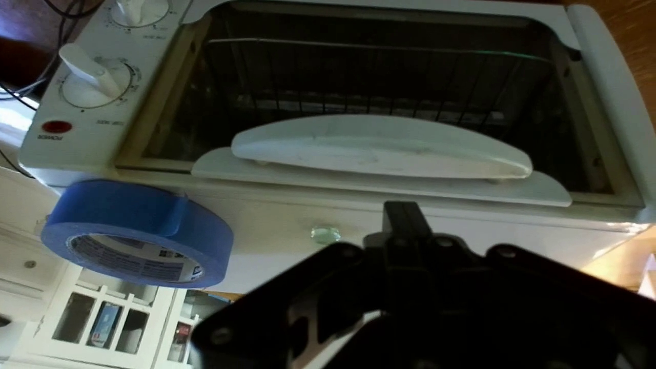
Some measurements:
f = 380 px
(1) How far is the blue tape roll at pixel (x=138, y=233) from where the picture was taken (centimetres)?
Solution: The blue tape roll at pixel (x=138, y=233) sits about 19.6 cm away.
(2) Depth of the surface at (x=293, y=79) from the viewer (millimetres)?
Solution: That's 324 mm.
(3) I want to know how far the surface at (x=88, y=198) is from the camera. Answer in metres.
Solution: Around 0.199 m.
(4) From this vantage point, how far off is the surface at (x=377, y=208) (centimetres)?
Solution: 20.6 cm.
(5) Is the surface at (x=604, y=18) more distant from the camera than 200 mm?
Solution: yes
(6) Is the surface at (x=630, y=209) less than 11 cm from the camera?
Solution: no
